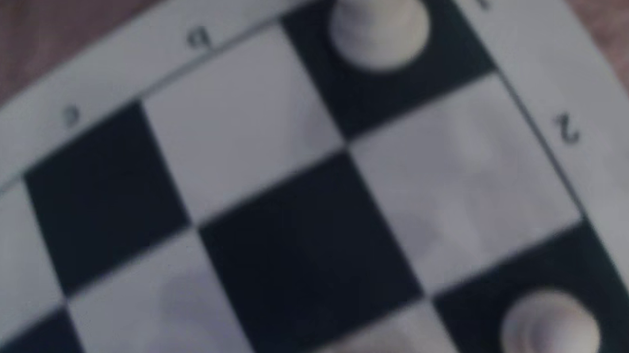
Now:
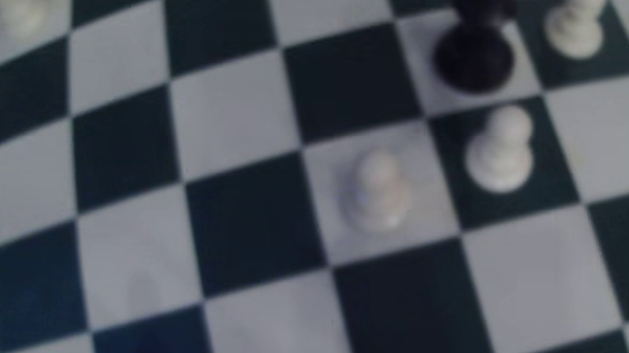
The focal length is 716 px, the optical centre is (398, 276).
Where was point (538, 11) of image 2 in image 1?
[487, 305]
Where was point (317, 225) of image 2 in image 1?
out of view
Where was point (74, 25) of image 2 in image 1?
out of view
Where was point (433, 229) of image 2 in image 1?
out of view
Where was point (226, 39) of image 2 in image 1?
out of view
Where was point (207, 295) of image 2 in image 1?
out of view
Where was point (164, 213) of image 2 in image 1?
out of view
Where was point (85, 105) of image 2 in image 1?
out of view
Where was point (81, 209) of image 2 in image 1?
out of view
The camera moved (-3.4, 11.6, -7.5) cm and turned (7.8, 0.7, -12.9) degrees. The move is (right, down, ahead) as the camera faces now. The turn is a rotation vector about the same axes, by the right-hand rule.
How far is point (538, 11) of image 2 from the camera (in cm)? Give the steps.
In image 1: (487, 305)
Lens distortion: too large to triangulate
Depth ~ 21.6 cm
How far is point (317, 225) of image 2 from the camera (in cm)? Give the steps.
In image 1: out of view, so can't triangulate
Depth ~ 19.9 cm
